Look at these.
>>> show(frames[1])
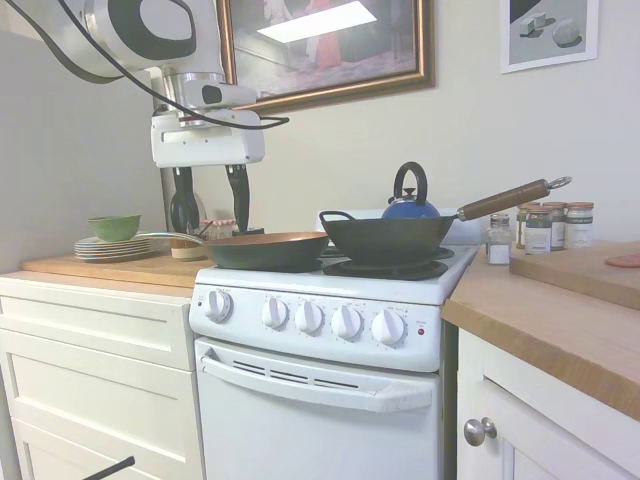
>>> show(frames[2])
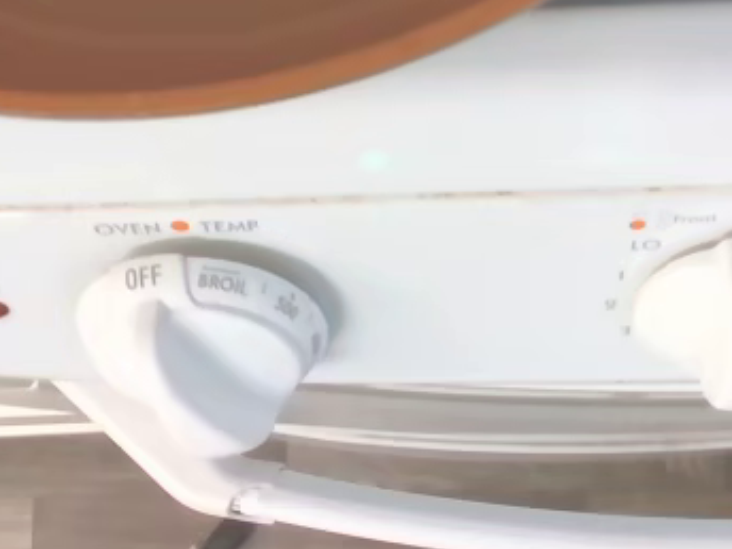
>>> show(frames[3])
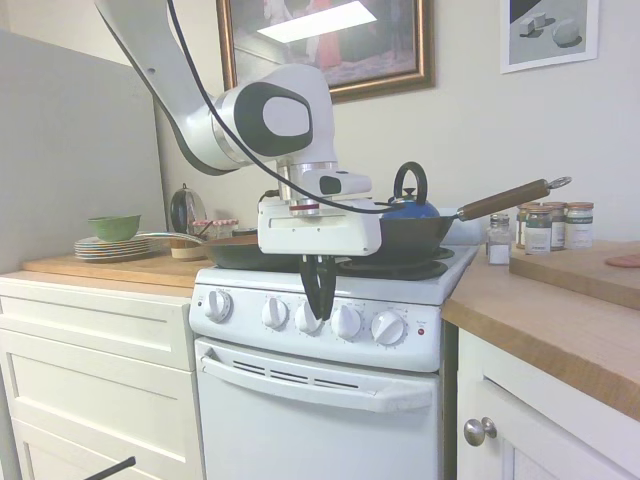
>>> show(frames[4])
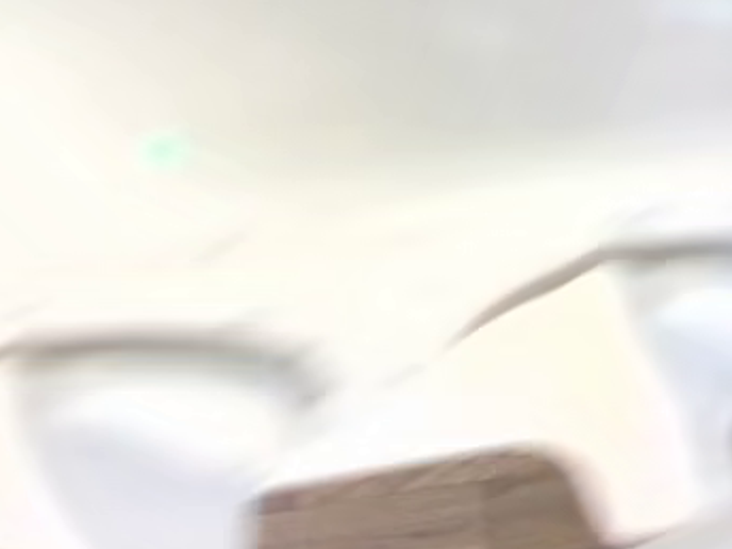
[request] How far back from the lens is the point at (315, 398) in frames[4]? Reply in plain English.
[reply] 168 mm from the camera.
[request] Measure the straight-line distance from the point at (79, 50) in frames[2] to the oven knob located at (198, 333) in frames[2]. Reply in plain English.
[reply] Close to 80 mm.
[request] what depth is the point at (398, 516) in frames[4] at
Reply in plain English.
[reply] The point at (398, 516) in frames[4] sits about 1021 mm away.
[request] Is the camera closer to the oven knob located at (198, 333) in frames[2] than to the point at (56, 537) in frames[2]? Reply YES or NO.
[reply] YES
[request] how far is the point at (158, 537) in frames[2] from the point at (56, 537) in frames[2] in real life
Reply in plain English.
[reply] Straight line: 92 mm.
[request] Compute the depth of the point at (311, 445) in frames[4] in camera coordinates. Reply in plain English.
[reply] Approximately 178 mm.
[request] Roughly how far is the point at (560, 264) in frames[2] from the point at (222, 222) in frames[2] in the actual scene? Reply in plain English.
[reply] About 80 mm, straight-line.
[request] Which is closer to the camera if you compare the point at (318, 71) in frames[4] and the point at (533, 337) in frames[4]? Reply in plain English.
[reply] The point at (318, 71) in frames[4], I think.
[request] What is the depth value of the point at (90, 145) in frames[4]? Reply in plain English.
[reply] 113 mm or so.
